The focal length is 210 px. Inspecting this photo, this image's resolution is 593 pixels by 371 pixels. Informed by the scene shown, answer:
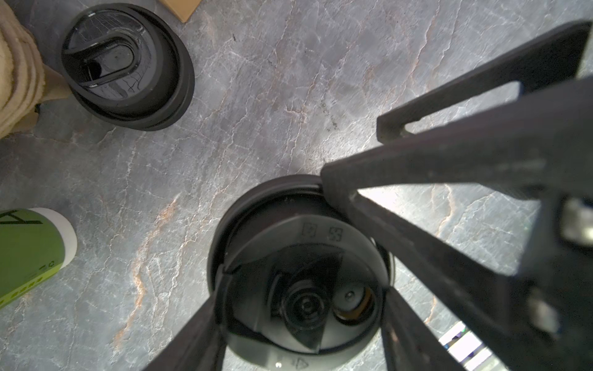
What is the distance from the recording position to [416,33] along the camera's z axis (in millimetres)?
188

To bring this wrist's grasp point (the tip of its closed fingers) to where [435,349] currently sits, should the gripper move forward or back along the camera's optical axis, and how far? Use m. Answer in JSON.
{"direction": "back", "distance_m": 0.034}

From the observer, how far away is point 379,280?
85 millimetres

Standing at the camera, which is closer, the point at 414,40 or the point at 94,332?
the point at 414,40

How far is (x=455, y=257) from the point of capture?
0.064 m

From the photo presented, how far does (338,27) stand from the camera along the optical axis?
0.185 metres

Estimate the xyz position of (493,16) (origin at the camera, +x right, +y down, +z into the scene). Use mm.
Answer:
(175, -141, 188)

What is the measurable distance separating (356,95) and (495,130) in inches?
6.66

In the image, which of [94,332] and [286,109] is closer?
[286,109]

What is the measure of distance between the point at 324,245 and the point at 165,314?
231mm

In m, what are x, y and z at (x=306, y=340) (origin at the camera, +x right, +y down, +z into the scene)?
(0.003, 0.062, 0.088)

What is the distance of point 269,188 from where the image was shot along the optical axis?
0.087 m

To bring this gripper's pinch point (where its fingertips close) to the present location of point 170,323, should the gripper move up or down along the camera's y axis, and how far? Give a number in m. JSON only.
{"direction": "down", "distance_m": 0.088}

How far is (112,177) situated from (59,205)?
58mm

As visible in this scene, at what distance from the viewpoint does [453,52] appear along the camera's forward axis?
0.628 feet

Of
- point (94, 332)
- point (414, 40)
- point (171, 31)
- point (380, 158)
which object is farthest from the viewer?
point (94, 332)

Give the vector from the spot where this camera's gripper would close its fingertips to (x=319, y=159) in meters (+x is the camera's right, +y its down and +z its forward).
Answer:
(0.020, -0.072, 0.107)

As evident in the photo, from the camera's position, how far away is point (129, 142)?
19.3 centimetres

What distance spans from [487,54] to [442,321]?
25.8 cm

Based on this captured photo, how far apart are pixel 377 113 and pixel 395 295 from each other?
0.157m

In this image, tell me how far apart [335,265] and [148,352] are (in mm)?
267

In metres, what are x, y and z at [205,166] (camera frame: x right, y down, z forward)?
(-0.090, -0.014, 0.198)

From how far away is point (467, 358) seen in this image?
0.790 ft

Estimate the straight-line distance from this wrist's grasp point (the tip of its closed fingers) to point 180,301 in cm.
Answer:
18.6

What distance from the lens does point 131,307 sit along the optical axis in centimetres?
21.6

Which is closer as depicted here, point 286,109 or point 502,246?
point 286,109

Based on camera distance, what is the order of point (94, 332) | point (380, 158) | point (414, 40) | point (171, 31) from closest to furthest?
point (380, 158) < point (171, 31) < point (414, 40) < point (94, 332)
